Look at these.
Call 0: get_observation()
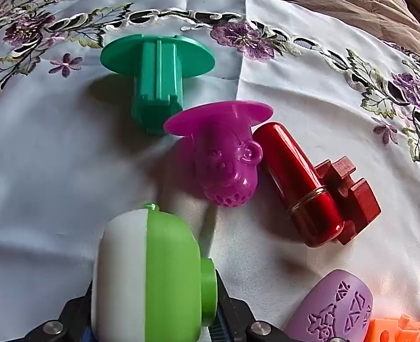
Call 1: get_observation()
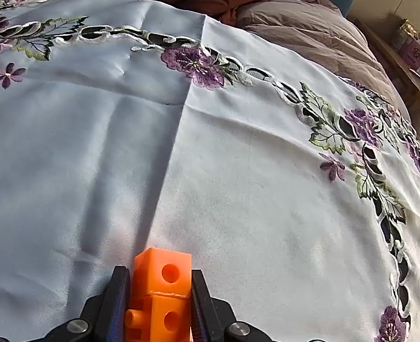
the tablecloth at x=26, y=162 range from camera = 122 mm
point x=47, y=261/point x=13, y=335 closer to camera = point x=13, y=335
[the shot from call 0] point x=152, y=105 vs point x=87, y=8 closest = point x=152, y=105
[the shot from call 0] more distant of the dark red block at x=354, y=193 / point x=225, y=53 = point x=225, y=53
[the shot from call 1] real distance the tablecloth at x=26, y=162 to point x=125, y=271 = 84 mm
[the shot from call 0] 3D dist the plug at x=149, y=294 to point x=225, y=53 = 193 mm
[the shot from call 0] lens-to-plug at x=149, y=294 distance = 72 mm
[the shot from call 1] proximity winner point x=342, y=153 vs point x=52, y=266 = point x=52, y=266
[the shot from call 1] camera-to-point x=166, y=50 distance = 224 mm
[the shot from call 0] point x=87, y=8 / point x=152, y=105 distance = 203 mm
